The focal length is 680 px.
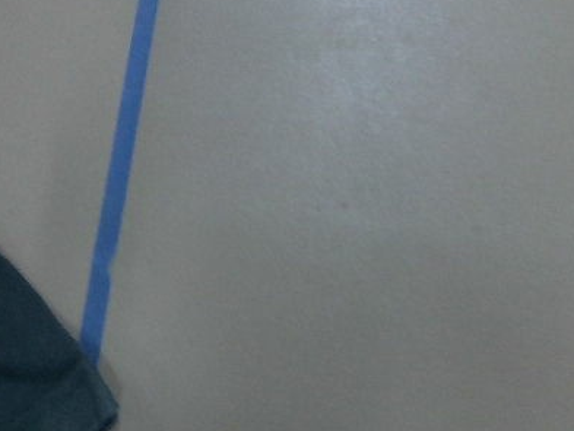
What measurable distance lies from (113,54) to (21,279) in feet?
0.367

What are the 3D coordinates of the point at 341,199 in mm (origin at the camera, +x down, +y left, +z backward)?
(-7, -23, -298)

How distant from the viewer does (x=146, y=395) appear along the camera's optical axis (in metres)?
0.278

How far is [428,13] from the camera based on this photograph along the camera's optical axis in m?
0.317

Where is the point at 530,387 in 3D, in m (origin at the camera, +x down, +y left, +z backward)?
(0.068, -0.096, -0.283)

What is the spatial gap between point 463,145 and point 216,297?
12.6 centimetres

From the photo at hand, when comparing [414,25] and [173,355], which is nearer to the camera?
[173,355]

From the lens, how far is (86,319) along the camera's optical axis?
28.4 centimetres

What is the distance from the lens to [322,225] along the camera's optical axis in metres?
0.295

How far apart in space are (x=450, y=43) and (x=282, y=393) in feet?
0.567

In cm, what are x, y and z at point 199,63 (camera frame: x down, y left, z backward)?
(-7.1, 4.1, -30.9)

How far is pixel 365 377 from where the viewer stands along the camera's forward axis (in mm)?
282

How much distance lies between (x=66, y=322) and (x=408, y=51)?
7.65 inches

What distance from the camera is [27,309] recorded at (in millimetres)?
281

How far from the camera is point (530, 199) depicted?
0.983 feet

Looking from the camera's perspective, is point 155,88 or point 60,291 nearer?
point 60,291

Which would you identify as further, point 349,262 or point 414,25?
point 414,25

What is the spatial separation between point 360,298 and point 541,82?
0.417 feet

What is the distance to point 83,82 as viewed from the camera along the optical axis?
306 millimetres

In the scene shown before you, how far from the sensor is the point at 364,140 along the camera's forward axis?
0.995ft

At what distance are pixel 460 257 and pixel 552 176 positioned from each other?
0.054m
